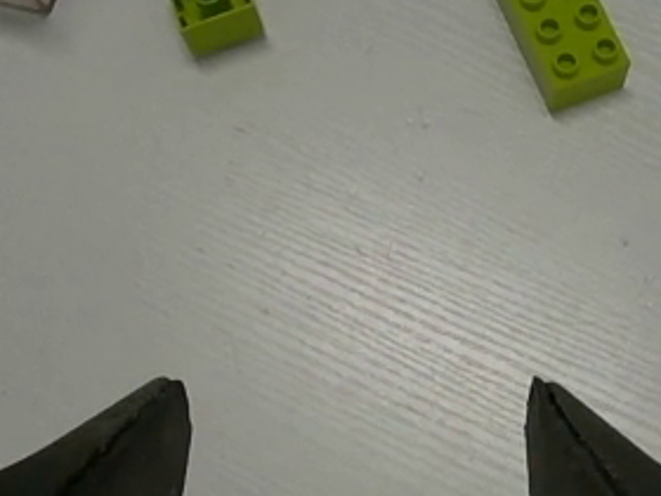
<question>Where along the depth axis is the spot at pixel (142, 372), counting from the camera?
a: 146 mm b: 227 mm c: 354 mm</question>
<answer>c</answer>
<question>How far is the spot at pixel (95, 324) from where the picture was taken?
a: 42 mm b: 86 mm c: 363 mm d: 177 mm</question>
<answer>c</answer>
<question>Range to the spot at pixel (364, 395)?
a: 159 mm b: 339 mm</question>
<answer>b</answer>
<question>If I'm looking through this camera, how far away is the spot at pixel (572, 258)?
a: 344 mm b: 171 mm</question>
<answer>a</answer>
<question>How much is the distance from the spot at pixel (572, 258) to the spot at pixel (142, 372)?
a: 168 mm b: 270 mm c: 435 mm d: 104 mm</question>
<answer>a</answer>
<question>Find the depth of the spot at pixel (393, 431).
a: 333 mm b: 102 mm c: 184 mm</question>
<answer>a</answer>
<question>What's the spatial distance between the spot at pixel (364, 395) and the spot at pixel (95, 324)?
a: 58 mm b: 109 mm</question>
<answer>b</answer>
